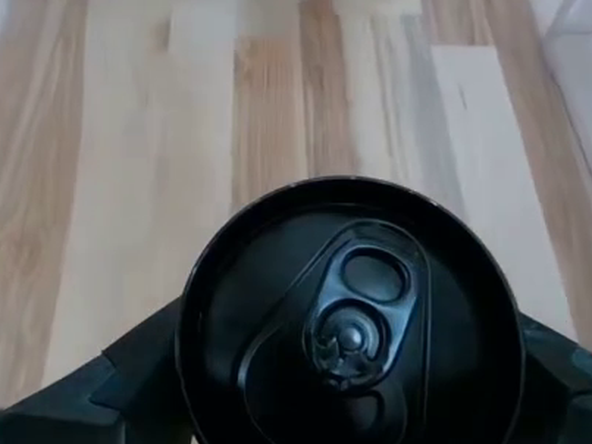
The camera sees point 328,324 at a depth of 7 cm.
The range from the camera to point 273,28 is 33 cm.
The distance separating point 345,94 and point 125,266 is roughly 17 cm.
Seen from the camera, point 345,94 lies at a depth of 30 cm.
